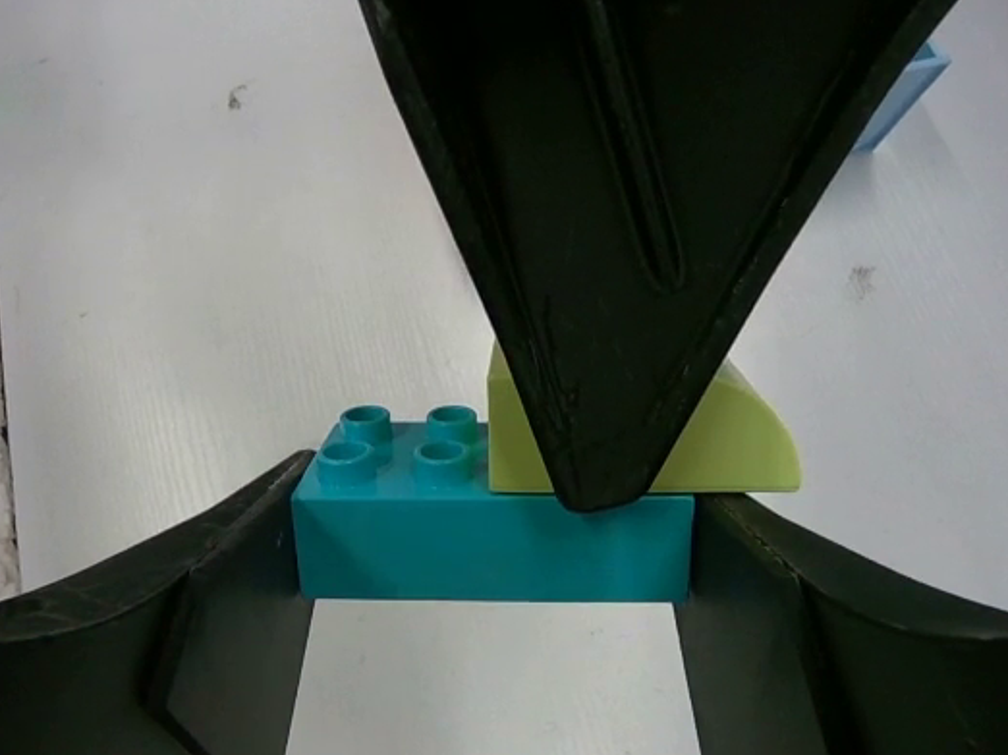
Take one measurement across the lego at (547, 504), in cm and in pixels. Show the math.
Actual size ≈ 6.3 cm
Edges: (292, 500), (694, 507)
Size in the image = √((694 − 292)² + (507 − 500)²) = 402 px
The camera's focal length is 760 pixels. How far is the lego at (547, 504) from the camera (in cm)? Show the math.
Depth = focal length × actual size ÷ size in the image = 760 × 6.3 ÷ 402 = 11.9 cm
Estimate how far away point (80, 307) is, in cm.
38.6
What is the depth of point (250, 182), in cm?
41.0
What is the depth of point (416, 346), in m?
0.382
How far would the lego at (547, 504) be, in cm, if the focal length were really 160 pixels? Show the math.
Depth = focal length × actual size ÷ size in the image = 160 × 6.3 ÷ 402 = 2.5 cm
